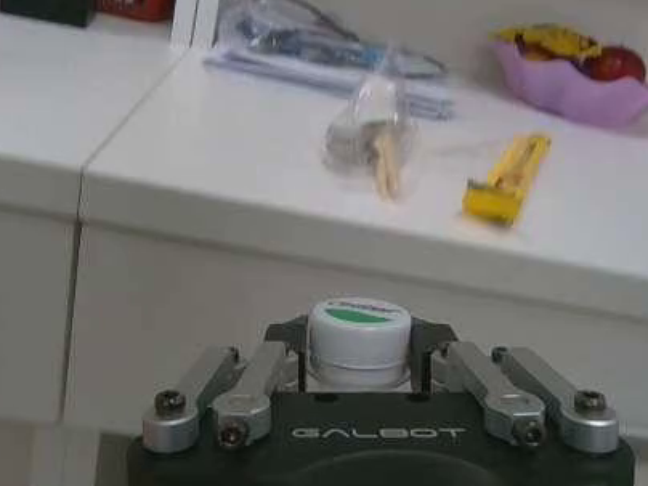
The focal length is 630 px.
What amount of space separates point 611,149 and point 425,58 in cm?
20.8

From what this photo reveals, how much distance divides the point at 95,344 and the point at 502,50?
57.8 centimetres

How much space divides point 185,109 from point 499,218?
20.5cm

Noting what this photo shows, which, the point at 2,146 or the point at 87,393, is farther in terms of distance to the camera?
the point at 87,393

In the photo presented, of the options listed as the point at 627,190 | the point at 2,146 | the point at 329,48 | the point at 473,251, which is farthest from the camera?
the point at 329,48

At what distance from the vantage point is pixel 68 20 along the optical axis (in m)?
0.533

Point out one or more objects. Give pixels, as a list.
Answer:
- small white green-capped bottle (361, 336)

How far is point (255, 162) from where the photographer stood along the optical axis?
13.37 inches

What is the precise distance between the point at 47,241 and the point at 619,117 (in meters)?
0.615

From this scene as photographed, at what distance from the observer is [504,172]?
43.2cm

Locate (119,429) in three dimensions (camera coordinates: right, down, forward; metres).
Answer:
(-0.110, 0.100, 0.347)

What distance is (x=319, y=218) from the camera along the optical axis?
11.75 inches

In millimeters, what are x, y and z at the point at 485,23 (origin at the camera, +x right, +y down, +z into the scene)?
(214, -291, 810)

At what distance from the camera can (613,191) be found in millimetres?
458

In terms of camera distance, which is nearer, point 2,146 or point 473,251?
point 2,146

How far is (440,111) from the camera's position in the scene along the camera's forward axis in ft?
1.779

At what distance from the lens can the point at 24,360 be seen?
0.323 metres

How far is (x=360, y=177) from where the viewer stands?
1.177ft
